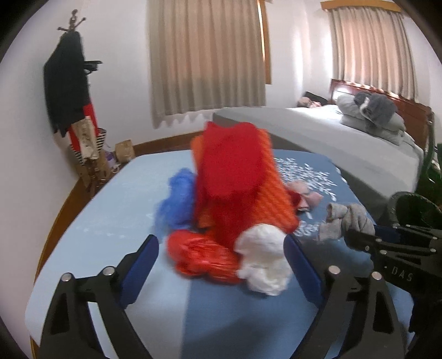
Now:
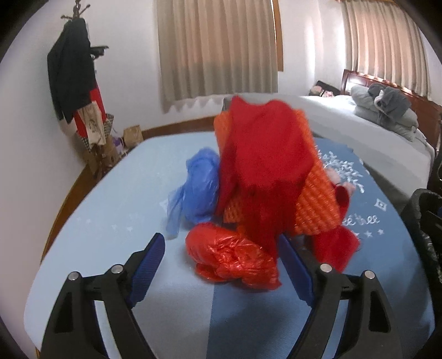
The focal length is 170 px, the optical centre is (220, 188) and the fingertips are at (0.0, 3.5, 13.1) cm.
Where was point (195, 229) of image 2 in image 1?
[173, 233]
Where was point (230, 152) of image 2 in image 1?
[202, 170]
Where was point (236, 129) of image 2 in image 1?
[207, 150]
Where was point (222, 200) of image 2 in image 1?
[196, 210]
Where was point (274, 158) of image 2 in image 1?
[235, 173]
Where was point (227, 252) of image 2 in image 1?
[196, 250]
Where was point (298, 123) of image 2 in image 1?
[259, 142]
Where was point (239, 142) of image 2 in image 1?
[208, 161]
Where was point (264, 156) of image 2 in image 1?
[227, 172]
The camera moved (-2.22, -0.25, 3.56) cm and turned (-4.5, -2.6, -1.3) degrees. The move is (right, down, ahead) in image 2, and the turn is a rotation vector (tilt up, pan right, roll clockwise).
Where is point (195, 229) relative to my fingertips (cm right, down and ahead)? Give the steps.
Same point in image 1: (173, 233)
Lens distortion: too large to triangulate
Depth ≈ 14.0 cm
Right of the camera ≈ -2.2 cm
Down from the camera ≈ 3.5 cm
Offset = (right, down, depth) − fingertips = (-2.2, 3.5, 14.0) − (0.0, 3.5, 13.1) = (-2.2, 0.0, 0.9) cm
Between the fingers? maybe
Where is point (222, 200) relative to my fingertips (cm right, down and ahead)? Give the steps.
Same point in image 1: (196, 210)
Lens distortion: small
With the camera's turn undone = (196, 210) rotated by (4.5, 2.6, 1.3) degrees = (204, 196)
Disparity in x = 204 − 222 = -18 px
Pixels from centre = 204 − 220 = -16 px
Depth = (focal length × move right − pixels from centre × move ahead) ÷ disparity = (170 × (-2.22) − (-16) × 3.56) ÷ (-18) = (-377.4 − (-56.96)) ÷ (-18) = -320.44 ÷ (-18) = 17.8 cm
Right of the camera = (x − centre x) × depth ÷ focal length = (222 − 220) × 17.8 ÷ 170 = 0.2 cm
Down from the camera = (y − centre y) × depth ÷ focal length = (200 − 188) × 17.8 ÷ 170 = 1.3 cm
Offset = (right, down, depth) − fingertips = (0.2, 1.3, 17.8) − (0.0, 3.5, 13.1) = (0.2, -2.2, 4.7) cm
Between the fingers? no
